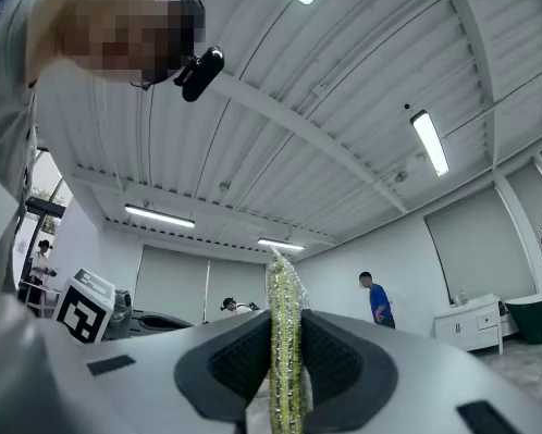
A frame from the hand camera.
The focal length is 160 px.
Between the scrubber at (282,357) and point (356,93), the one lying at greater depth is point (356,93).
